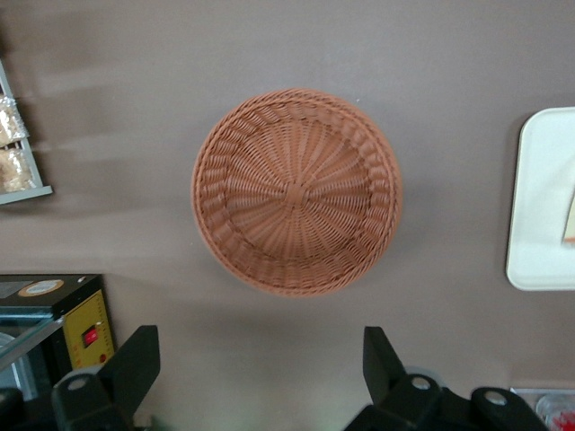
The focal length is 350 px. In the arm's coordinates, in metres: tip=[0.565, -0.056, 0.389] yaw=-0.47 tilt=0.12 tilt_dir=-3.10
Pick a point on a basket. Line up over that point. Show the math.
Basket: pixel (296, 202)
Where the gripper would land: (306, 199)
Offset right in the image ≈ -0.016 m
Offset up in the image ≈ -0.005 m
Image right, in the arm's axes = (cos(yaw), sin(yaw)) = (cos(-0.47), sin(-0.47)) = (0.892, -0.453)
Image up, in the arm's axes = (-sin(yaw), cos(yaw)) = (0.453, 0.892)
Move = offset right × image right + offset up × image up = -0.016 × (0.892, -0.453) + (-0.005) × (0.453, 0.892) = (-0.017, 0.003) m
Goal = tip + move = (0.565, -0.056) + (-0.017, 0.003) = (0.548, -0.053) m
Length of the move = √((-0.017)² + 0.003²) = 0.017 m
Lined up already (within 0.02 m)? 0.017 < 0.02, so yes
